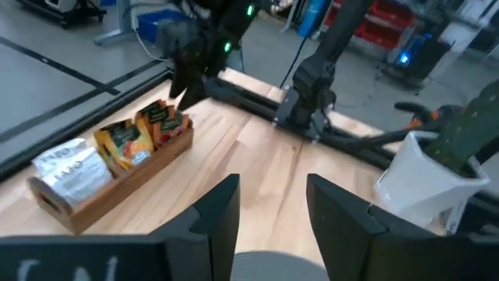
Aim at the wooden tray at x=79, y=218 image vertical direction = down
the packet at x=58, y=154 distance along gripper axis (cm) = 21.0
the wooden tray lateral side relative to the gripper = left
L/R offset from the fingertips to the packet at x=58, y=154 (cm; count right as positive) = -26.9
